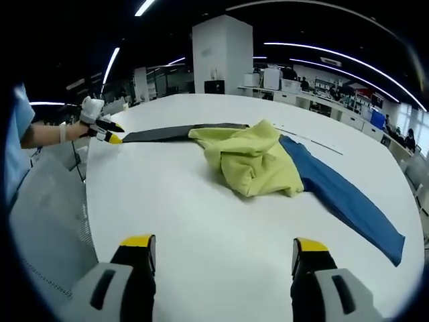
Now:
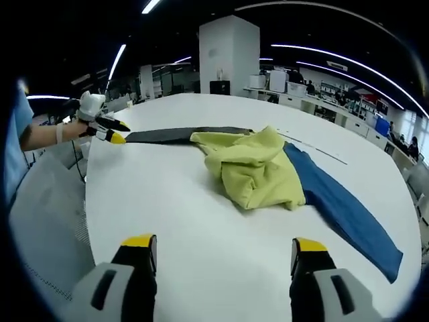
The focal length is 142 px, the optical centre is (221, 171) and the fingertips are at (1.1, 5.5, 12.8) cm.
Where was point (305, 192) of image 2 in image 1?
[303, 180]
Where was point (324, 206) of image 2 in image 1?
[323, 192]
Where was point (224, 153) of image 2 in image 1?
[222, 144]
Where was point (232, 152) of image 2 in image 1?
[230, 144]
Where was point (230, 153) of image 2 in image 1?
[229, 145]
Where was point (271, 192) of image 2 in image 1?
[269, 180]
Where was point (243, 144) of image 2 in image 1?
[240, 137]
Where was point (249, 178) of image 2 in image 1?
[247, 167]
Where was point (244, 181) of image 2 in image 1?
[243, 170]
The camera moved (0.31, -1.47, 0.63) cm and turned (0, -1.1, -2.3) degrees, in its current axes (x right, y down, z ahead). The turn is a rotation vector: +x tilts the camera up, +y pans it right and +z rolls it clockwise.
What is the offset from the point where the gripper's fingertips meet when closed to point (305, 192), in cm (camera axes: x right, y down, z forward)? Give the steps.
In image 1: (303, 180)
Lens distortion: too large to triangulate
Depth ≈ 20.8 cm
Right of the camera ≈ 14.2 cm
Down from the camera ≈ 3.7 cm
From the fingertips = (right, down, depth) - fingertips = (14.2, 3.7, 20.8) - (1.1, 5.5, 12.8) = (13.1, -1.8, 8.0) cm
Between the fingers? no
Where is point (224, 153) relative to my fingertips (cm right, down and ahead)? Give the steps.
In image 1: (222, 144)
Lens distortion: small
Corrected for the turn = (222, 144) rotated by (0, 1.1, 2.3) degrees = (226, 144)
Shift in y = 144 - 153 = -9 px, too small to triangulate
Depth ≈ 21.1 cm
Right of the camera = (x - centre x) × depth / focal length = (224 - 221) × 21.1 / 142 = 0.4 cm
Down from the camera = (y - centre y) × depth / focal length = (153 - 171) × 21.1 / 142 = -2.7 cm
From the fingertips = (right, down, depth) - fingertips = (0.4, -2.7, 21.1) - (1.1, 5.5, 12.8) = (-0.7, -8.2, 8.3) cm
Between the fingers? no
